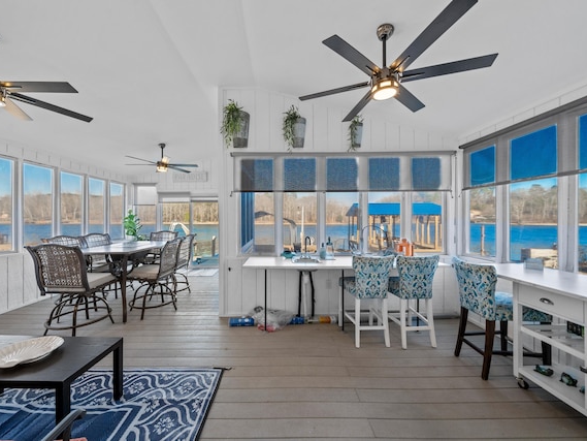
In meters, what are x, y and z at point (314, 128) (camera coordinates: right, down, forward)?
(0.27, -1.25, 3.77)

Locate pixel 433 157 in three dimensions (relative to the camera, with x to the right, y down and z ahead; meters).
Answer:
(1.93, -0.87, 3.88)

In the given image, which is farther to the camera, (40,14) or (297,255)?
(297,255)

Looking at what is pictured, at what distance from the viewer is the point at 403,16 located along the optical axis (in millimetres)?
2177

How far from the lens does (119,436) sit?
1651 mm

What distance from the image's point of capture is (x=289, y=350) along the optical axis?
9.06 ft

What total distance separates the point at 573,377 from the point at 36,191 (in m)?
6.77

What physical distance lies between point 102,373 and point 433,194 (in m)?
4.32

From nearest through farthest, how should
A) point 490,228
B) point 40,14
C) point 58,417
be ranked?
point 58,417, point 40,14, point 490,228

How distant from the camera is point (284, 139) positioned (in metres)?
3.71

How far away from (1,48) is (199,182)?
4.36m

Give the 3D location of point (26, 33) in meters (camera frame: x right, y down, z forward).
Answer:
(-2.22, -1.55, 2.22)

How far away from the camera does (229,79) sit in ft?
11.3

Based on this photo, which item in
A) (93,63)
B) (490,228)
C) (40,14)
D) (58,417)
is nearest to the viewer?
(58,417)

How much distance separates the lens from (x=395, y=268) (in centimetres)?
330

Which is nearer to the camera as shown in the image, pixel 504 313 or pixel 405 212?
pixel 504 313

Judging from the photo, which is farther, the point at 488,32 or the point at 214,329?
the point at 214,329

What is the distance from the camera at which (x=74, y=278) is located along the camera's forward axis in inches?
118

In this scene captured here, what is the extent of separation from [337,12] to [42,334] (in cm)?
447

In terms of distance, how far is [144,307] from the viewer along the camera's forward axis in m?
3.63

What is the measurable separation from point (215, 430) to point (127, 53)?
329 centimetres

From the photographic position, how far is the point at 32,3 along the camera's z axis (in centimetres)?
199

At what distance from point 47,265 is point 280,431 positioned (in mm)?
3038
